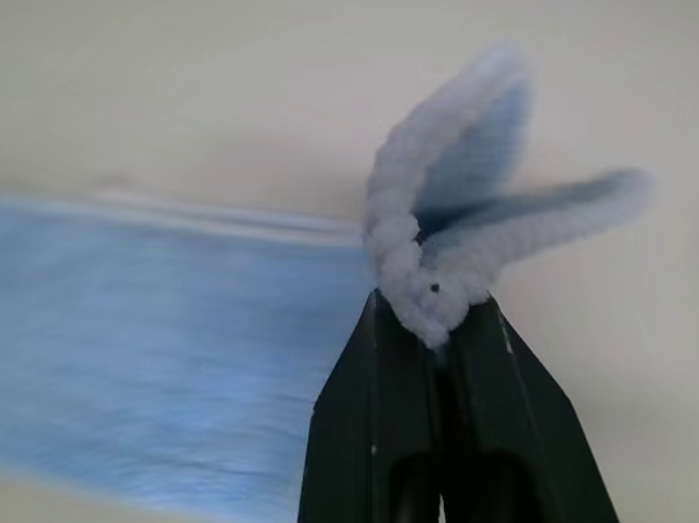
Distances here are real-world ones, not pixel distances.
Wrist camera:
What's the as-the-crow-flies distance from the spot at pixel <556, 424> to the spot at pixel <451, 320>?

approx 1.7 cm

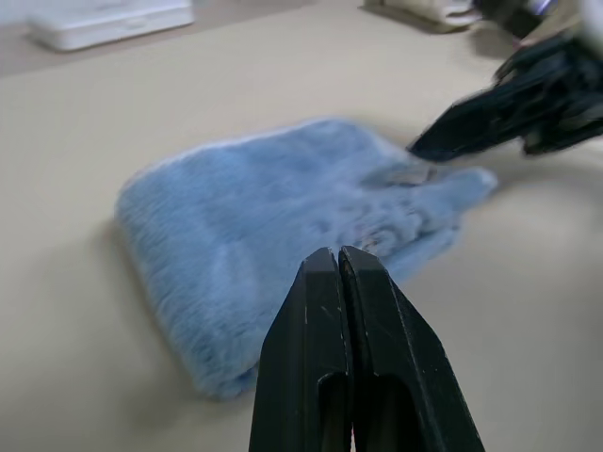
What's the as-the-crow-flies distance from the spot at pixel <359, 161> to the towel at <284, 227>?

approx 7.2 cm

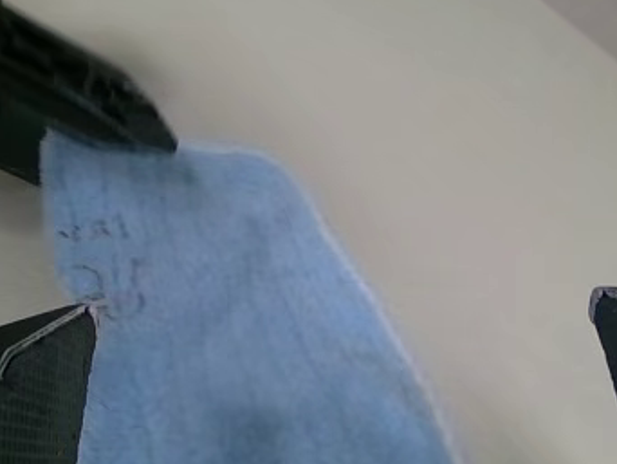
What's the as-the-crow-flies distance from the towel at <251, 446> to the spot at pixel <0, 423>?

approx 13.7 cm

